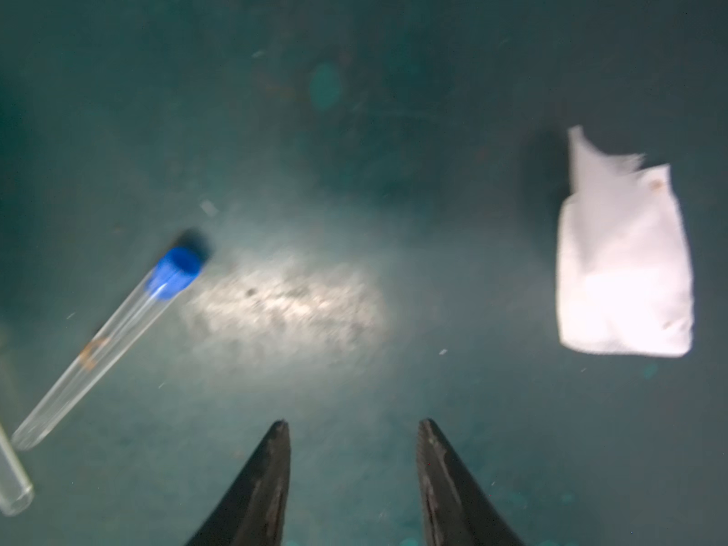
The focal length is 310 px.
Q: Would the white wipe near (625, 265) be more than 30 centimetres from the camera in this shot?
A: nope
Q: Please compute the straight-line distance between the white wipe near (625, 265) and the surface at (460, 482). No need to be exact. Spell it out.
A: thirteen centimetres
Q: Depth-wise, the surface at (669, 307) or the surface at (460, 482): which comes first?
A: the surface at (460, 482)
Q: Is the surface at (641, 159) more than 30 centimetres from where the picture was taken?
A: nope
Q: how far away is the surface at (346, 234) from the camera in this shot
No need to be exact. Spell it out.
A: fourteen centimetres
